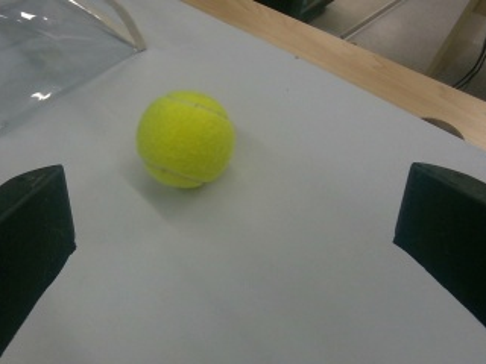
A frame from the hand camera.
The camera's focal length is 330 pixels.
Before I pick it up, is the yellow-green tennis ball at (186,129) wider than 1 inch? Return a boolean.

True

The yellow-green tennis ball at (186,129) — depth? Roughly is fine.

8 inches or so.

